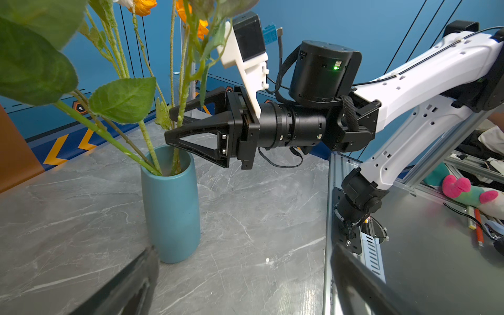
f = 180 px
The move that takes the tool tip to the fuzzy yellow-green stem at (60,105), in its own frame, is 12.5 cm left, 6.2 cm up and 6.1 cm forward.
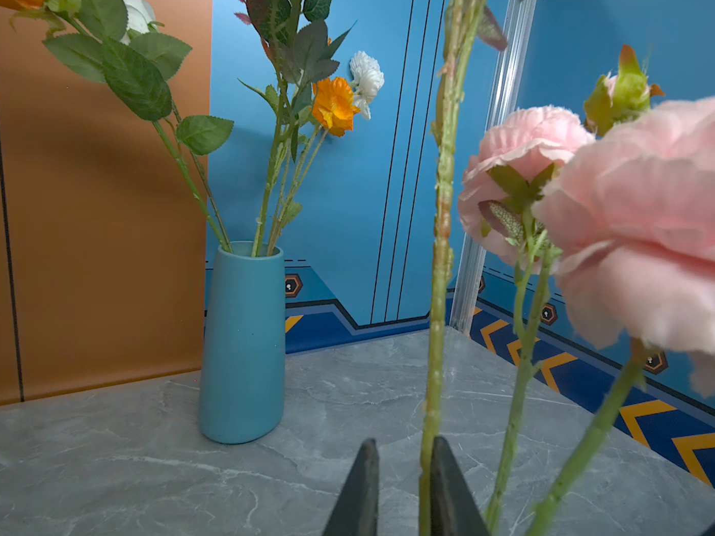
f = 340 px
The move that takes the tool tip to the stem at (174,153), in its own frame, is 21.3 cm left, 2.7 cm up and 27.3 cm forward.
